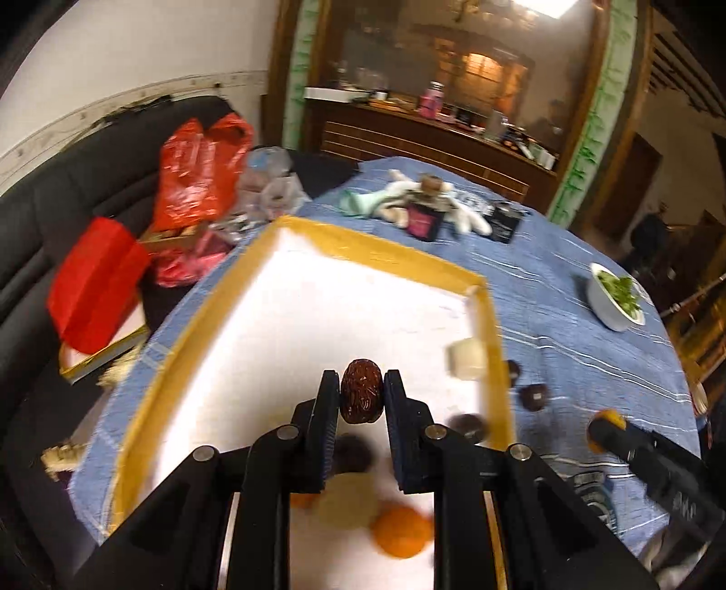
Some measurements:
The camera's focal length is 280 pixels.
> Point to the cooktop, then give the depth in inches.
not found
> The surface at <395, 136> vs the surface at <238, 461>: is the first one nearer the camera?
nope
> The date is how far from the camera? No need to be exact.
4in
> What's the distance from my viewpoint to the surface at <194, 304>? No need to be exact.
8in
